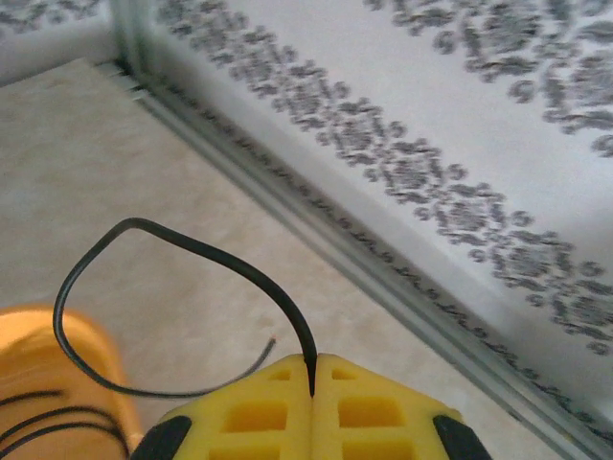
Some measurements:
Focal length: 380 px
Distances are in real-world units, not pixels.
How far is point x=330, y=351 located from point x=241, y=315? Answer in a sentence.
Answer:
I get 7.5 cm.
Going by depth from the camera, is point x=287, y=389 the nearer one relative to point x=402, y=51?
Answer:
yes
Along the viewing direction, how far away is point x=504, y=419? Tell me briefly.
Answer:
29.8 cm.
